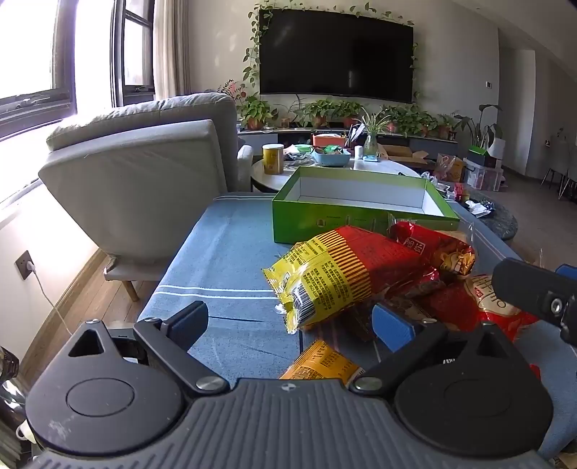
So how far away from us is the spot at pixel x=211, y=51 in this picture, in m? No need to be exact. 2.1 meters or so.
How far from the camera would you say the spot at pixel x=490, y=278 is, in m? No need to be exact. The spot at pixel x=490, y=278 sits about 0.2 meters away.
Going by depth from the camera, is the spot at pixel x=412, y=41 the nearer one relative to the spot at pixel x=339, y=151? No
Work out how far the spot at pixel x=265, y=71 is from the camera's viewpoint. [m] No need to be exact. Depth: 2.2 meters.
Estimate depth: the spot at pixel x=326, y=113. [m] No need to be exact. About 2.3 meters from the camera.
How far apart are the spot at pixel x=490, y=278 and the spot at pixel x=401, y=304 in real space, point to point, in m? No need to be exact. The distance is about 0.1 meters.
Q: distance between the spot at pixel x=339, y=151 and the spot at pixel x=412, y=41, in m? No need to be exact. Best guess: 2.2 meters.
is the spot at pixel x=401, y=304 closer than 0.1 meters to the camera No
